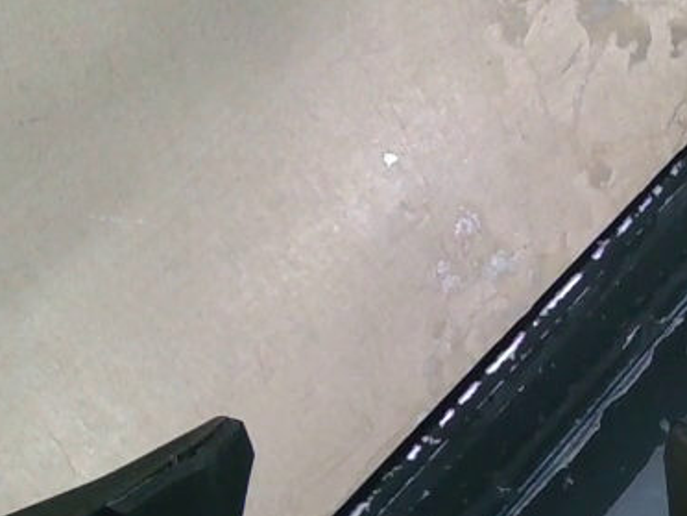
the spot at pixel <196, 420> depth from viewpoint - 30.9 cm
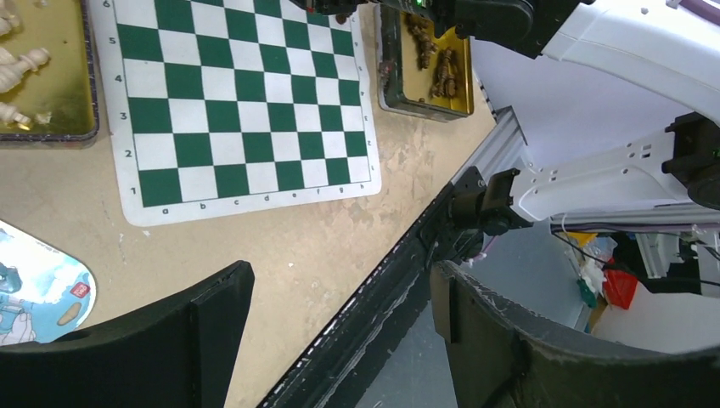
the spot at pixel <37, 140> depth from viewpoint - 30.2 cm
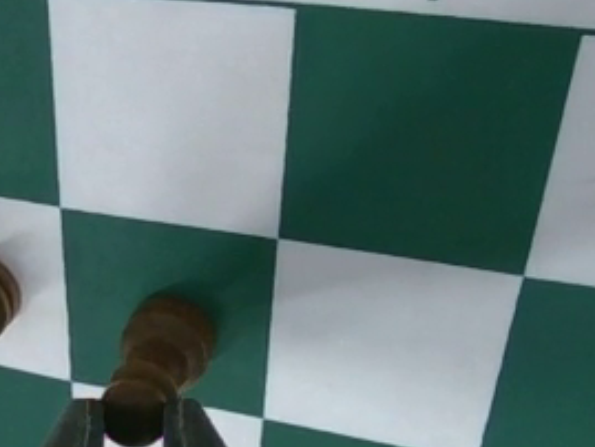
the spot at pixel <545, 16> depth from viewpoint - 13.2 cm
